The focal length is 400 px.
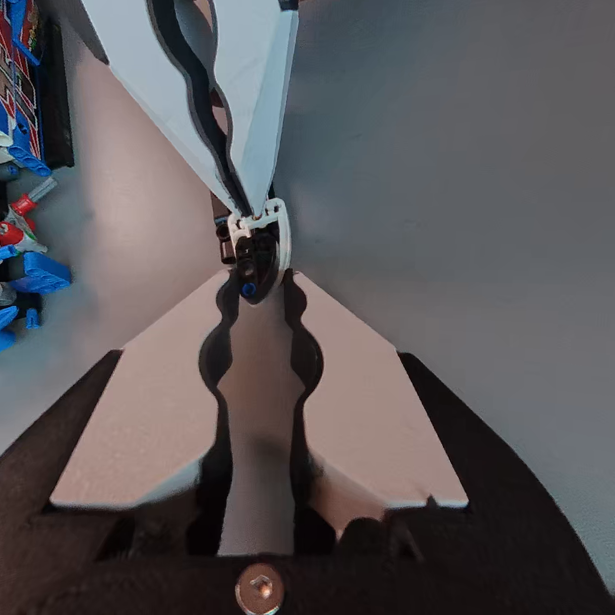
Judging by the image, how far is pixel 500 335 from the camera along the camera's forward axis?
151 millimetres

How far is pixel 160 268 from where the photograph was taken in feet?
0.568

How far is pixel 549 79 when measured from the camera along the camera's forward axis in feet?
0.571

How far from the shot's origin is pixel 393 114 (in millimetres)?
179

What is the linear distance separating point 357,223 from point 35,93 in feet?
0.591

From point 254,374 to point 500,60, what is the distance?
0.536 ft

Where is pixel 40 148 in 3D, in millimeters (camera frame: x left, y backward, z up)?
(134, -187, 78)

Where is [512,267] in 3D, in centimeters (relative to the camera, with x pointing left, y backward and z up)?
(-7.2, -15.7, 1.4)

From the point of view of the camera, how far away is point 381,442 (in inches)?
2.98

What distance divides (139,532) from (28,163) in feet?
0.650

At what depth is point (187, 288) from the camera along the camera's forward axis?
0.555 ft

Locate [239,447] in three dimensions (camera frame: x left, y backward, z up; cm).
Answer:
(2.7, -15.0, -5.3)

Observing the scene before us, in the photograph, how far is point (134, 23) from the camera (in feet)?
0.372

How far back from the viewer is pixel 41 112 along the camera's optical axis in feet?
0.651

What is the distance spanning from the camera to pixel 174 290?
0.556ft

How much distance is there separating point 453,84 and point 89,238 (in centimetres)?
17.5
